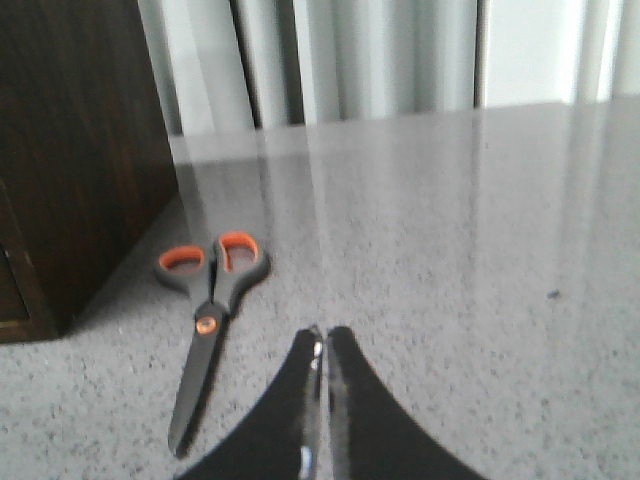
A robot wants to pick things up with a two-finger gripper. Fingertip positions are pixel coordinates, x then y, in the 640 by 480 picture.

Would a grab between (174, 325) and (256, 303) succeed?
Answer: Yes

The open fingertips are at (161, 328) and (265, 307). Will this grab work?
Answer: Yes

